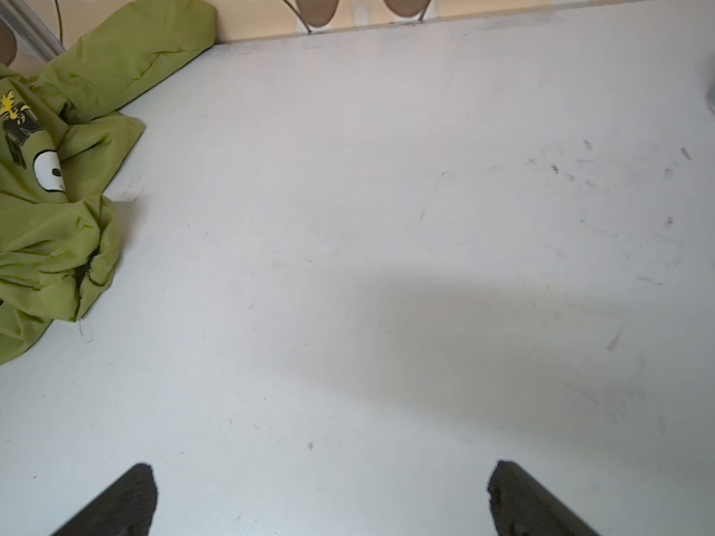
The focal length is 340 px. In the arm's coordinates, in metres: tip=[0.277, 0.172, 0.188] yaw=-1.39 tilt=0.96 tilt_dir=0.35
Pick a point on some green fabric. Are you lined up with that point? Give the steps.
Green fabric: pixel (17, 269)
Spot straight below the gripper: (375, 477)
Gap right in the picture ≈ -0.362 m
Gap up in the picture ≈ 0.186 m
Picture right, in the arm's axes = (cos(yaw), sin(yaw)) = (cos(-1.39), sin(-1.39)) = (0.180, -0.984)
Picture up, in the arm's axes = (-sin(yaw), cos(yaw)) = (0.984, 0.180)
Move = gap right * picture right + gap up * picture up = -0.362 * (0.180, -0.984) + 0.186 * (0.984, 0.180) = (0.118, 0.390) m
New position = tip + move = (0.277, 0.172) + (0.118, 0.390) = (0.395, 0.562) m
Length of the move = sqrt(0.118^2 + 0.390^2) = 0.407 m
Lined up (within 0.02 m)? 0.407 >= 0.02, so no
